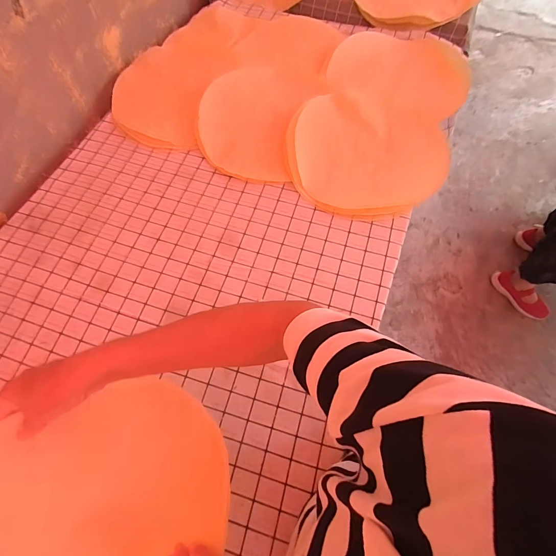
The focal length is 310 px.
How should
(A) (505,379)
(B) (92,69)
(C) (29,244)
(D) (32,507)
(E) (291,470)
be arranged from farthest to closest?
(A) (505,379) → (B) (92,69) → (C) (29,244) → (E) (291,470) → (D) (32,507)

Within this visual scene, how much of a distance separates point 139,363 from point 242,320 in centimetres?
11.2

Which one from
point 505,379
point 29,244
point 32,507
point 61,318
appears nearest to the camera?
point 32,507

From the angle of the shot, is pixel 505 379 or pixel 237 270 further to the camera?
pixel 505 379

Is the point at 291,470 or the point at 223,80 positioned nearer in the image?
the point at 291,470

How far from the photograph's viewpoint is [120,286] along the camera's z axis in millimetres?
602

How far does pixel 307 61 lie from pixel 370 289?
0.656 meters

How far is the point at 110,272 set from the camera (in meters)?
0.615

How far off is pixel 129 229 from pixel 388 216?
553 millimetres

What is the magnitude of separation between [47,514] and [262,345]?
32.4 centimetres

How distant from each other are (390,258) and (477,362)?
0.969m

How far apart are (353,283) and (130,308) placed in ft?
1.420

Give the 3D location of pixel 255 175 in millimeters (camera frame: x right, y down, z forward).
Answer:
(-53, -238, 710)

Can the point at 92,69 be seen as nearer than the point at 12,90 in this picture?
No

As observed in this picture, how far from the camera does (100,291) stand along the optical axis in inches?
23.56

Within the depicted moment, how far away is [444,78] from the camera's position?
792mm

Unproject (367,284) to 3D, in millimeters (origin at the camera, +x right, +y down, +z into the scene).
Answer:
(176, 13, 601)

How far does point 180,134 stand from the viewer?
753mm

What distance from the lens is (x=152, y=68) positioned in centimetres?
80.9

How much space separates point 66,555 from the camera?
1.208ft

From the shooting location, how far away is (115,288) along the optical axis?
1.972ft

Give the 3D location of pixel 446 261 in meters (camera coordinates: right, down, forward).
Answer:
(0.793, -0.078, 1.445)

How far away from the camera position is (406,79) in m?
0.800
